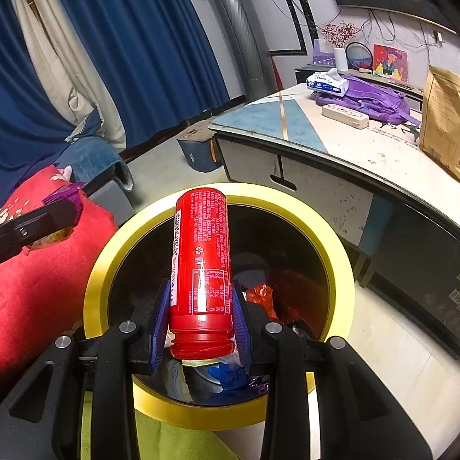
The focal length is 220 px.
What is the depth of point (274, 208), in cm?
24.8
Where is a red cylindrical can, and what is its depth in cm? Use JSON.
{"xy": [201, 288], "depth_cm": 10.1}
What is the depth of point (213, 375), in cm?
30.4
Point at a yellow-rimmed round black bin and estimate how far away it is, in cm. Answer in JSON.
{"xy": [273, 227], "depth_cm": 26.4}
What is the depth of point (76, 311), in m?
0.223
